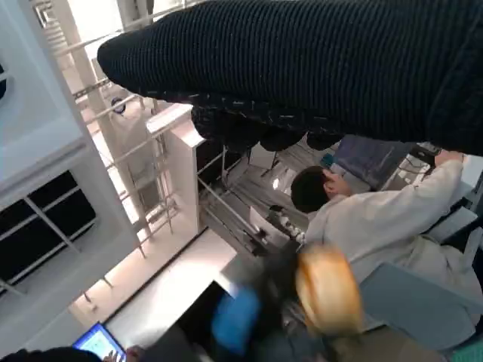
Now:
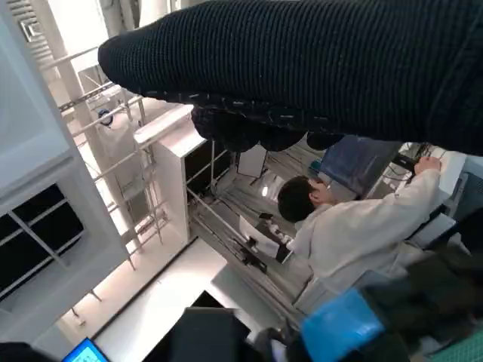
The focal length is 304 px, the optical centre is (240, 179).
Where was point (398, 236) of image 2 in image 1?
[416, 228]
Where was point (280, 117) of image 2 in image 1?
on the gripper
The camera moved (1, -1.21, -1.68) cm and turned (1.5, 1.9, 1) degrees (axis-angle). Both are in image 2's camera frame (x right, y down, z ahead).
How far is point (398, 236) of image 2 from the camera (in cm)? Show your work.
Same point in image 1: (416, 228)
Lens distortion: small
Without the rotation = (416, 228) rotated by (-1.5, -1.9, -1) degrees = (404, 232)
Shift in x = 404 - 398 = 6 px, too small to triangulate
Estimated depth ≈ 90.7 cm
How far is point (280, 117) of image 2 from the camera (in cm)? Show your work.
Same point in image 1: it moves with the camera, so can't triangulate
Estimated depth ≈ 7.0 cm
